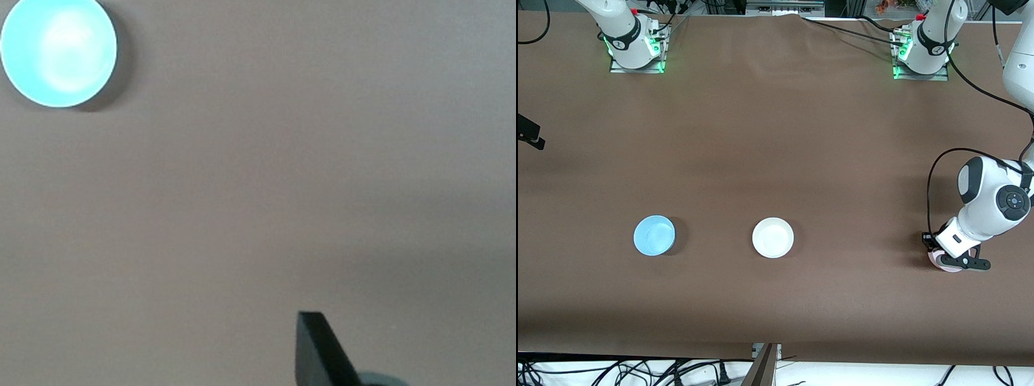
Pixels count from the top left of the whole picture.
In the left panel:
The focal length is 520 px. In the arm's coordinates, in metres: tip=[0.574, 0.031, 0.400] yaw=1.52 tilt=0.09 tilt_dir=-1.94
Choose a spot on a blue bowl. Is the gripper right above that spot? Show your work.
Blue bowl: at (59, 46)
Going straight down, the gripper lands at: (203, 157)
Error right in the image: about -0.154 m
Error up in the image: about 0.122 m
Image right, in the arm's axes = (cos(yaw), sin(yaw)) = (cos(1.52), sin(1.52)) = (0.051, 0.999)
Image up, in the arm's axes = (-sin(yaw), cos(yaw)) = (-0.999, 0.051)
Move = error right * image right + error up * image up = -0.154 * (0.051, 0.999) + 0.122 * (-0.999, 0.051) = (-0.130, -0.148) m
Target = tip + move = (0.574, 0.031) + (-0.130, -0.148) = (0.444, -0.117) m
Distance to move = sqrt((-0.130)^2 + (-0.148)^2) = 0.197 m
Lined up (within 0.02 m)? 0.197 >= 0.02, so no
